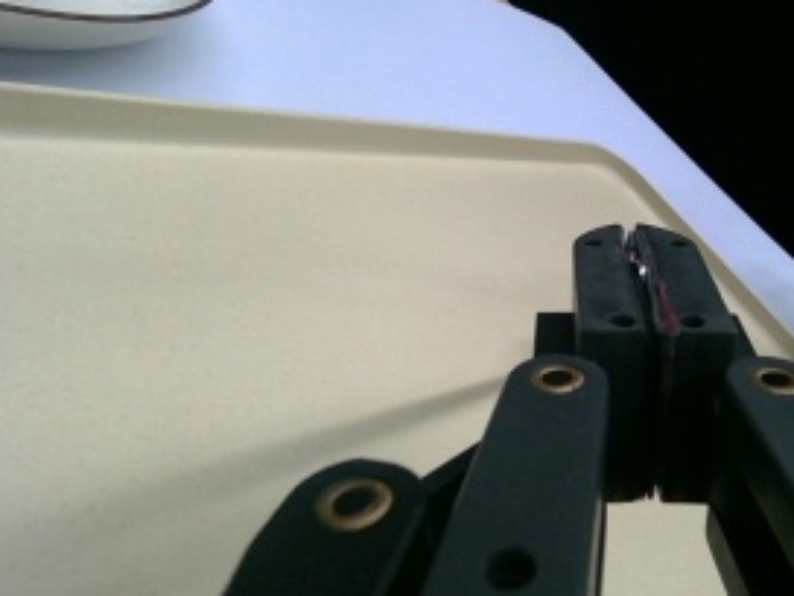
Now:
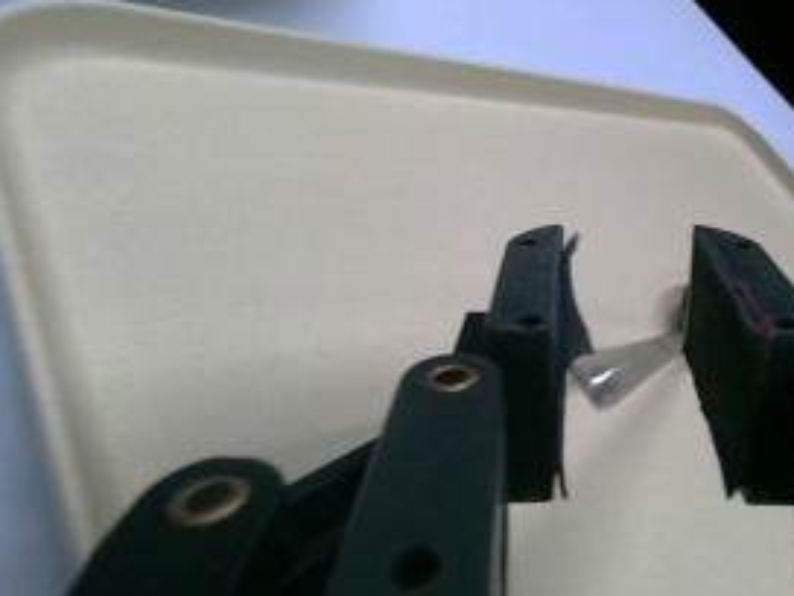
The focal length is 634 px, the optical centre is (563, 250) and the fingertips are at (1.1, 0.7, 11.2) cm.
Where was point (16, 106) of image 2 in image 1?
out of view
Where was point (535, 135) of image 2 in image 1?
[399, 186]
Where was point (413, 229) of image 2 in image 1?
[259, 294]
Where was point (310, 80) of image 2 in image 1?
[142, 144]
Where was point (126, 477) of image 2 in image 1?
out of view
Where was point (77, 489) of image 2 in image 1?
out of view
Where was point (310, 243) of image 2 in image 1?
[136, 320]
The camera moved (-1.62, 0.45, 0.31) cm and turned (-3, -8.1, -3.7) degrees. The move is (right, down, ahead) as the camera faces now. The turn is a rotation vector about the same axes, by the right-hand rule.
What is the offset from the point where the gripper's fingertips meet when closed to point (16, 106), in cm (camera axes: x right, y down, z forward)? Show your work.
In image 1: out of view, so can't triangulate
Estimated depth ~ 13.5 cm
Right of the camera ~ -11.8 cm
Down from the camera ~ -3.1 cm
Offset = (right, down, depth) - fingertips = (-11.8, -3.1, 13.5) - (1.1, 0.7, 11.2) = (-12.9, -3.8, 2.3) cm
Would the fingertips close on that exact spot? no
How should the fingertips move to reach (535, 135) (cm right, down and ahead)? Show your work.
In image 1: (399, 186)
Lens distortion: small
Without the rotation = (399, 186) rotated by (3, 8.1, 3.7) degrees = (496, 147)
Shift in x = 496 - 535 = -39 px
Pixels from centre = 496 - 563 = -67 px
Depth = (focal length * move right - pixels from centre * move ahead) / shift = (634 * (-1.62) - (-67) * 0.31) / (-39) = (-1027.08 - (-20.77)) / (-39) = -1006.31 / (-39) = 25.8 cm
Right of the camera = (x - centre x) * depth / focal length = (535 - 563) * 25.8 / 634 = -1.1 cm
Down from the camera = (y - centre y) * depth / focal length = (135 - 250) * 25.8 / 634 = -4.7 cm
Offset = (right, down, depth) - fingertips = (-1.1, -4.7, 25.8) - (1.1, 0.7, 11.2) = (-2.2, -5.4, 14.6) cm
Would the fingertips close on that exact spot? no
